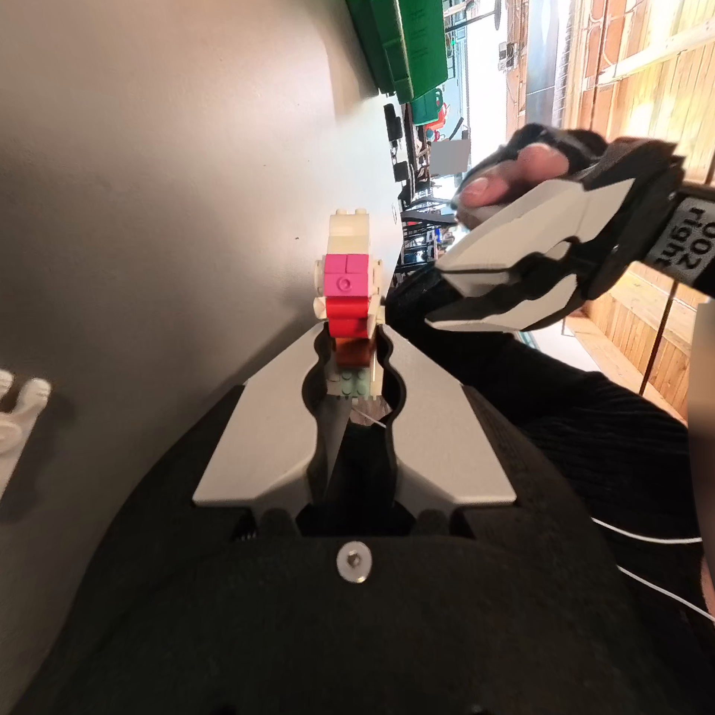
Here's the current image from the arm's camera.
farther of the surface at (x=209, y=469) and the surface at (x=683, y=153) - The surface at (x=683, y=153)
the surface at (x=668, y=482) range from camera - 226 mm
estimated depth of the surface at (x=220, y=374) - 100 mm
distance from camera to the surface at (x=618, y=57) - 4134 mm
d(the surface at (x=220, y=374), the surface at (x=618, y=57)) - 6833 mm
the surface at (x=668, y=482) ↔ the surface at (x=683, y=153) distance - 4860 mm
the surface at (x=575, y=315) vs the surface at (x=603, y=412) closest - The surface at (x=603, y=412)
